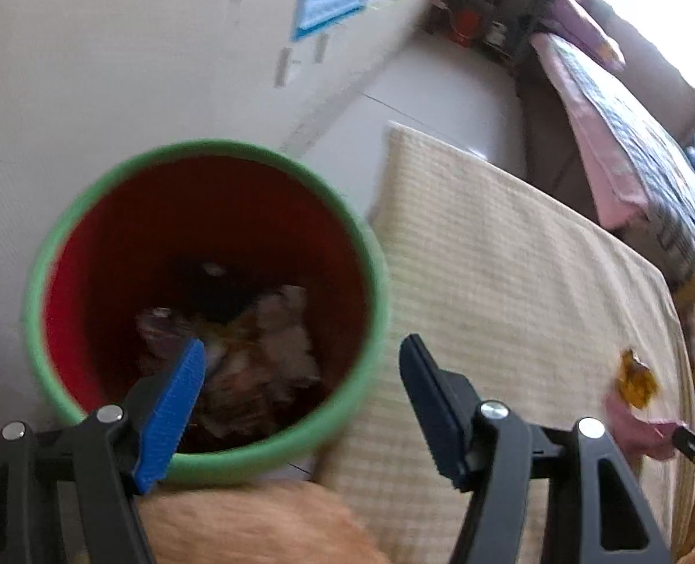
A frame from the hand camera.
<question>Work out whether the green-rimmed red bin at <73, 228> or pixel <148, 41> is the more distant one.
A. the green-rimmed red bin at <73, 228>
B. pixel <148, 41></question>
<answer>B.</answer>
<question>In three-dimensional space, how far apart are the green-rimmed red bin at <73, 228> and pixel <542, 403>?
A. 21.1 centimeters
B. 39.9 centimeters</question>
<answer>B.</answer>
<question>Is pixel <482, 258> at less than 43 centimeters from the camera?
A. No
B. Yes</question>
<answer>B.</answer>
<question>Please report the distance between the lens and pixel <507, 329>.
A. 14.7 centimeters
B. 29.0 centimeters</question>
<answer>B.</answer>
